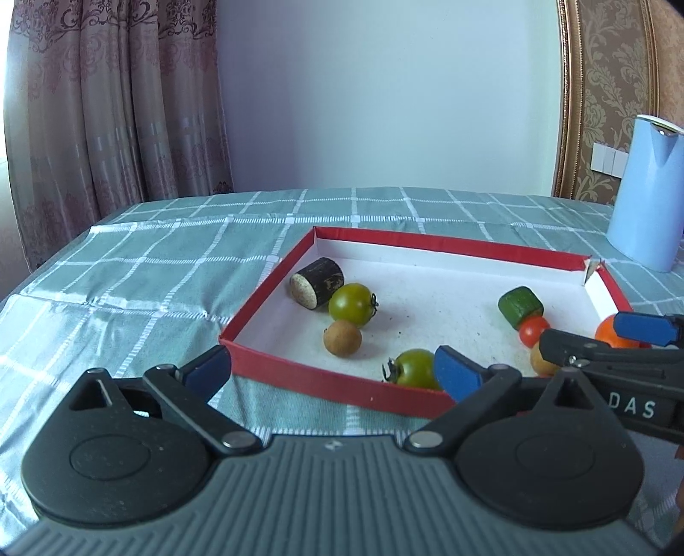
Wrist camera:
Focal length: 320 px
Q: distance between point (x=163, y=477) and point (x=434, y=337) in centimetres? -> Around 22.0 centimeters.
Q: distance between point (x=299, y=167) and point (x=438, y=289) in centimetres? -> Around 99.2 centimeters.
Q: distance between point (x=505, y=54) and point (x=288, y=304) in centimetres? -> Around 103.8 centimeters.
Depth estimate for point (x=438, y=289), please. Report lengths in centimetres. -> Maybe 28.7 centimeters.
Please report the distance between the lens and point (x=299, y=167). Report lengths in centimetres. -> Its depth is about 116.3 centimeters.
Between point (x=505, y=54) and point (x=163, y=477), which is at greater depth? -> Looks like point (x=505, y=54).
